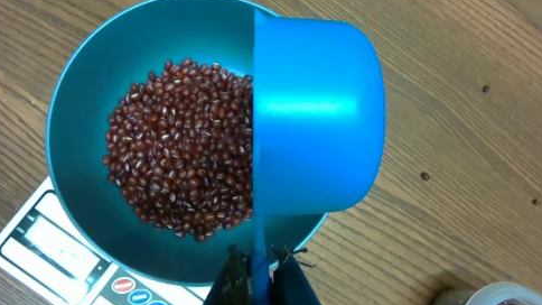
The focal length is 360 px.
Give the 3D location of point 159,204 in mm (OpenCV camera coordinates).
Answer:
(-74, 34, 241)

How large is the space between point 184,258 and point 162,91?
11.3 centimetres

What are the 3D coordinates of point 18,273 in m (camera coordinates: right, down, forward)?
(-0.176, 0.084, 0.255)

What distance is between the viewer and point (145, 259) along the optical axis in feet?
0.66

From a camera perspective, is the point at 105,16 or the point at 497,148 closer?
the point at 105,16

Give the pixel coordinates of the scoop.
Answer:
[321, 108]

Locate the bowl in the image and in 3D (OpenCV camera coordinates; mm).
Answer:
(80, 96), at (-112, -33, 212)

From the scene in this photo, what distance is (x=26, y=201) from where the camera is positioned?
0.897ft

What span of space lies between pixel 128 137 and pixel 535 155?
39.0 cm

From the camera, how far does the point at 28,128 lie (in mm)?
280

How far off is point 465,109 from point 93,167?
1.108 feet

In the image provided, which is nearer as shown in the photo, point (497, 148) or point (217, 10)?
point (217, 10)

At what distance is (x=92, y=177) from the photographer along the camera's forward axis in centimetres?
22.5

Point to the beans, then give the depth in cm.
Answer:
[180, 153], 24.3 cm

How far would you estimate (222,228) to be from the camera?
0.838 ft

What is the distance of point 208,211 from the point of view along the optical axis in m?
0.25

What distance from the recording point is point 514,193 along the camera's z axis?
0.36 meters

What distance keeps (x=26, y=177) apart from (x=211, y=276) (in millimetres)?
176

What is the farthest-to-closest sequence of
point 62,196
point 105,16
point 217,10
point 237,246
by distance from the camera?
point 105,16 → point 237,246 → point 217,10 → point 62,196

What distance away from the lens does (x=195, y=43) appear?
0.824ft
